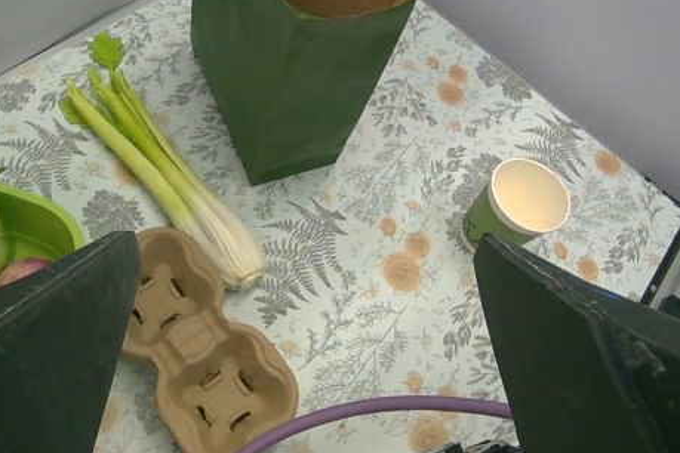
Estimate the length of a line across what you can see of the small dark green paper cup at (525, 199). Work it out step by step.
Actual size ≈ 10.1 cm
Opposite edges: (471, 207), (568, 194)
Size in pixels = √((568 − 471)² + (207 − 194)²) = 98 px
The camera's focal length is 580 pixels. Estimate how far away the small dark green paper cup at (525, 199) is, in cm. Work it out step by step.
Distance from the camera = focal length × actual size / size in pixels = 580 × 10.1 / 98 = 59.8 cm
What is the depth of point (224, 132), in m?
0.684
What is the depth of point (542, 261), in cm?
12.1
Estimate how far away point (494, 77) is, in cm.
83.0
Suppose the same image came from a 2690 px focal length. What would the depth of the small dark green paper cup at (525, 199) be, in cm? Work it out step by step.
Distance from the camera = focal length × actual size / size in pixels = 2690 × 10.1 / 98 = 277.2 cm
